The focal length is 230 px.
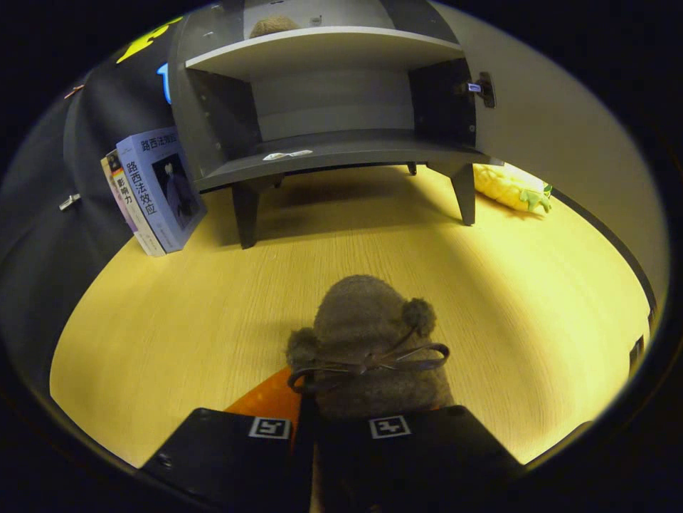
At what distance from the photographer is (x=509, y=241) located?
0.933ft

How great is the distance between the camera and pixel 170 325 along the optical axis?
0.208 meters

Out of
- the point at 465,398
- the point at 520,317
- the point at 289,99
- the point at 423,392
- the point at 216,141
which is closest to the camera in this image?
the point at 423,392

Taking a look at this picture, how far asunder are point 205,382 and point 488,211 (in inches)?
19.58

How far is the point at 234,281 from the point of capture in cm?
26.5

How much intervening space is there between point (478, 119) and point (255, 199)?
331 mm

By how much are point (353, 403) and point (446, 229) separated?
307 mm

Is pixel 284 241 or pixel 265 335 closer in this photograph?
pixel 265 335

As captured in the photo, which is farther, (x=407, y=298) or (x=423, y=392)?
(x=407, y=298)

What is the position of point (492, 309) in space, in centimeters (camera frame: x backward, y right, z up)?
(-19.7, 15.5, -6.0)

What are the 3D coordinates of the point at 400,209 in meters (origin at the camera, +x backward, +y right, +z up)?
(-0.381, 0.100, 0.092)

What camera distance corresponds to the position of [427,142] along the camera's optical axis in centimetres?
26.8

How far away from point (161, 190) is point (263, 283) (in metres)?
0.260

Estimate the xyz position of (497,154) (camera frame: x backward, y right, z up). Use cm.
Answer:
(-20.2, 18.3, 13.8)

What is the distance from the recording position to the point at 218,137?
264 mm

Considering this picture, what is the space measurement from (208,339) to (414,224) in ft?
1.045

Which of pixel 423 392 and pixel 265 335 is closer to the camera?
pixel 423 392

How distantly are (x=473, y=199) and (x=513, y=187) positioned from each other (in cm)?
15.1

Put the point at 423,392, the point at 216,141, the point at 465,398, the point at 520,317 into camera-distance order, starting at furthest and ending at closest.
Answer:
1. the point at 216,141
2. the point at 520,317
3. the point at 465,398
4. the point at 423,392

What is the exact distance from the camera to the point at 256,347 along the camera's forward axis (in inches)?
7.33

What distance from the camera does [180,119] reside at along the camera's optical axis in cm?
18.0

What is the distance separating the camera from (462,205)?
12.19 inches

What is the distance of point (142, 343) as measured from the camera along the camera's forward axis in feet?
0.601
